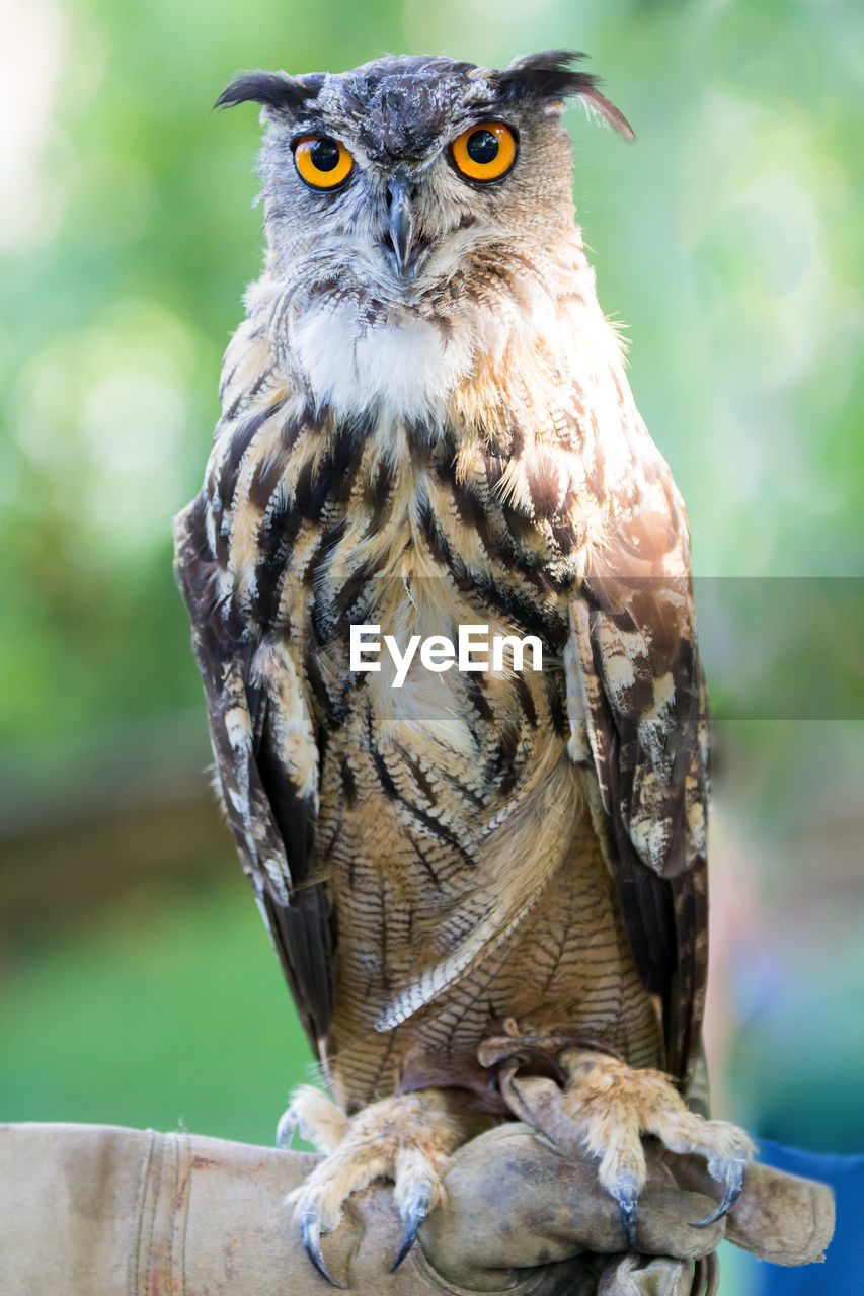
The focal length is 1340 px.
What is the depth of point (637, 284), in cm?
71.9
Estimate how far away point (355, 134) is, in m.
0.544
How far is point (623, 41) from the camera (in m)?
0.747
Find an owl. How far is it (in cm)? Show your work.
Location: (421, 533)
Endpoints: (394, 61), (622, 1240)
Apparent span = sqrt((622 - 394)^2 + (1240 - 61)^2) = 1201 px
Physical span: about 53.0 cm
Depth = focal length * physical span / apparent span = 1340 * 53.0 / 1201 = 59.1 cm
